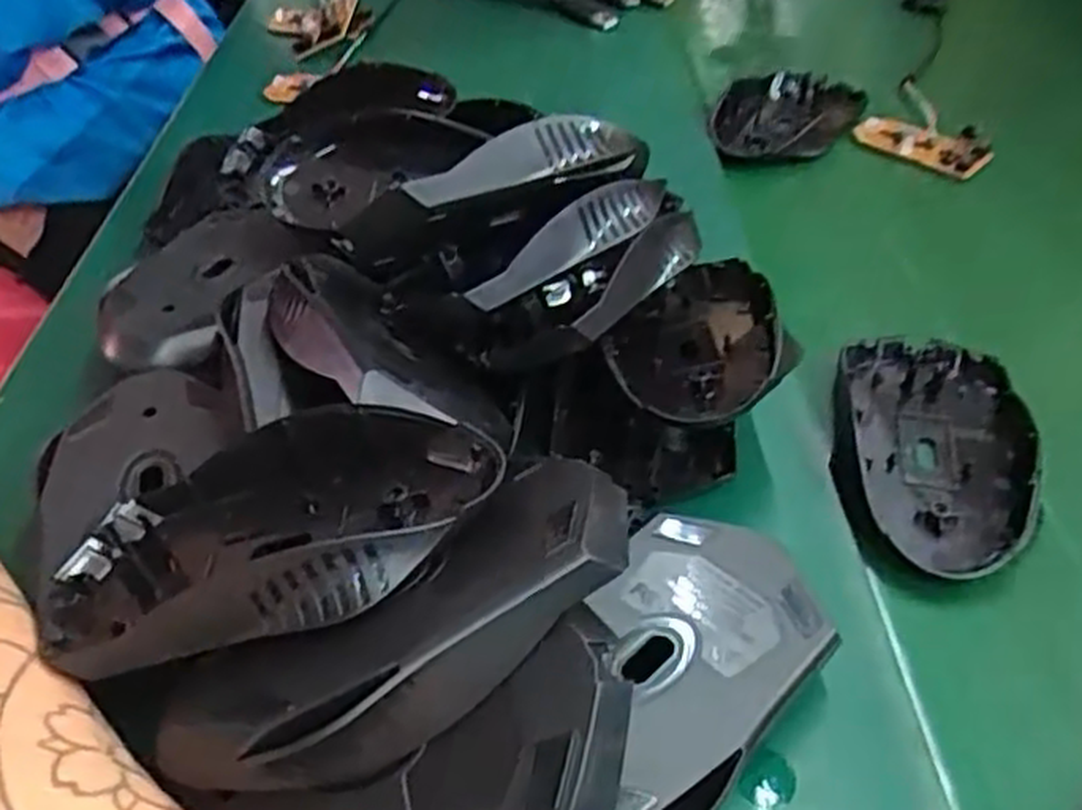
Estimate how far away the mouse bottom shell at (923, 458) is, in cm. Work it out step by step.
Edges: (938, 340), (940, 578)
Actual size ≈ 8.2 cm
Size in the image = √((940 − 938)² + (578 − 340)²) = 238 px
Focal length ≈ 940 px
Distance = focal length × actual size / size in the image = 940 × 8.2 / 238 = 32.4 cm
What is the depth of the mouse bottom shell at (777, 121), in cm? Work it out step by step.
Edges: (709, 116), (861, 116)
Actual size ≈ 8.3 cm
Size in the image = 861 − 709 = 152 px
Distance = focal length × actual size / size in the image = 940 × 8.3 / 152 = 51.3 cm
